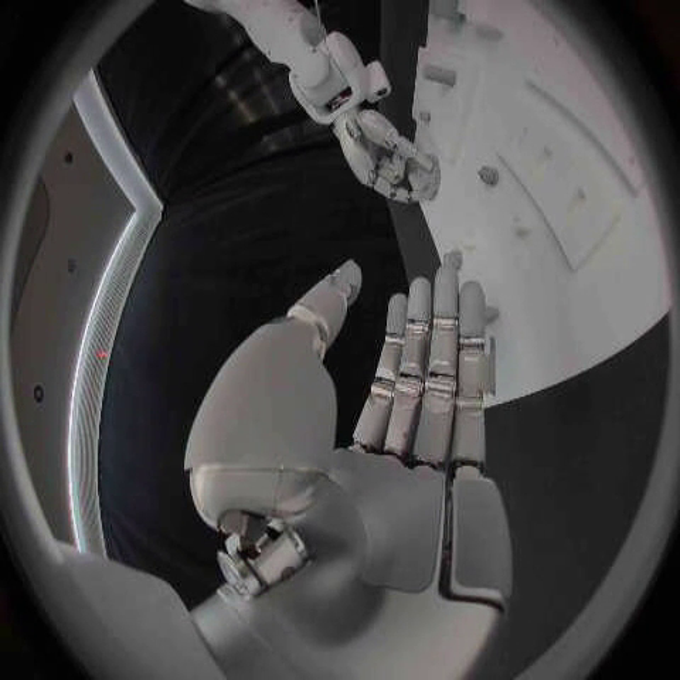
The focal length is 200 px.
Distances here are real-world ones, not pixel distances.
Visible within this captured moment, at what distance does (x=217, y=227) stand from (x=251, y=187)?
360mm

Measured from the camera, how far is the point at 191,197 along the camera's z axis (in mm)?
1125

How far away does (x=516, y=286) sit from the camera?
0.13 m

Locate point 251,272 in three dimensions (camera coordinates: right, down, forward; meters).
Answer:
(-0.425, -0.247, 0.809)

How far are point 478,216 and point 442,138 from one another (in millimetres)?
115

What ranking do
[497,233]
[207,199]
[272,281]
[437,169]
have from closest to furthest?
[497,233] → [437,169] → [272,281] → [207,199]

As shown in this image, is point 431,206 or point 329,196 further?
point 329,196

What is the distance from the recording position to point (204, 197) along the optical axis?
1114mm

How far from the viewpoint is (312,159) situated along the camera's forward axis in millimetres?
1242

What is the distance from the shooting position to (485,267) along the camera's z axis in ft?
0.57

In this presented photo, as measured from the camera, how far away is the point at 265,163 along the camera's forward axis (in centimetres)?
124.7

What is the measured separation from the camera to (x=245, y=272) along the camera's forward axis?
811 millimetres

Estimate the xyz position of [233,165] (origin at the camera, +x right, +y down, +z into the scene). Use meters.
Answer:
(-0.900, -1.136, 1.172)

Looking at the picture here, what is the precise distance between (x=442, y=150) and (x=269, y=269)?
2.541ft

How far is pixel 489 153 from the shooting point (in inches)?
4.85

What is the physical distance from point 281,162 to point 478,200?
1.61 m

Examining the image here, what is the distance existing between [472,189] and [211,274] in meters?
1.05

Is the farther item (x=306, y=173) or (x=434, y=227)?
(x=306, y=173)

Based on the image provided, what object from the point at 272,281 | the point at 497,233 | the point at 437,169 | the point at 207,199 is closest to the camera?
the point at 497,233

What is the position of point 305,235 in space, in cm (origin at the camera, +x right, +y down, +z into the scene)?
(-19.1, -41.1, 89.3)

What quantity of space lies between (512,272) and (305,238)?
2.928ft

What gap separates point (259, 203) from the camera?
1.02 m

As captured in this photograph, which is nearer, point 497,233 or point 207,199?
point 497,233
